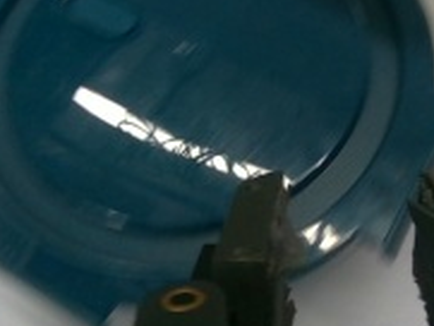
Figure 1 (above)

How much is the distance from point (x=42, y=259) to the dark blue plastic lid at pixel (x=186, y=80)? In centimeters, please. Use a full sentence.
Measured point to point, point (x=42, y=259) and the dark blue plastic lid at pixel (x=186, y=80) are 6.3 centimetres apart.
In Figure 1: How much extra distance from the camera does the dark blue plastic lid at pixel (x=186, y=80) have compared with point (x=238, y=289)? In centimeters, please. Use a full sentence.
How much farther the dark blue plastic lid at pixel (x=186, y=80) is than point (x=238, y=289) from the camera: 8.4 centimetres.
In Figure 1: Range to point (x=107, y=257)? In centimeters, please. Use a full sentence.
Relative to the camera, point (x=107, y=257) sits at a depth of 14.2 centimetres.
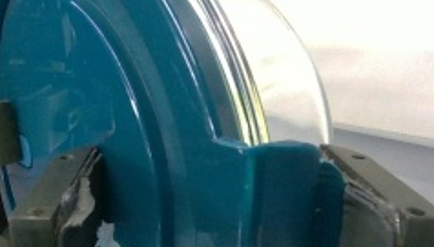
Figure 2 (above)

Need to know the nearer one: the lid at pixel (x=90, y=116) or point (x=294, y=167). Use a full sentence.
Between the lid at pixel (x=90, y=116) and point (x=294, y=167), the one closer to the camera is point (x=294, y=167).
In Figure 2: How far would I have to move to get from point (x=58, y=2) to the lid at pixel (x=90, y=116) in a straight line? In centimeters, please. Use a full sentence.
Measured point to point, point (x=58, y=2) and the lid at pixel (x=90, y=116) are 3.1 centimetres apart.
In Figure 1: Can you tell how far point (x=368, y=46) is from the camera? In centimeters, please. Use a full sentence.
Seen from the camera, point (x=368, y=46) lies at a depth of 15.6 centimetres.
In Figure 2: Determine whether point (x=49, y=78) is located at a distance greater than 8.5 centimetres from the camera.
yes
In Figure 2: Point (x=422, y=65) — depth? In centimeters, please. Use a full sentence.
The distance from the camera to point (x=422, y=65) is 29.7 centimetres.
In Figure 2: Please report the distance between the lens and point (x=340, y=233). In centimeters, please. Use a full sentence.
The image puts point (x=340, y=233) at a depth of 8.3 centimetres.
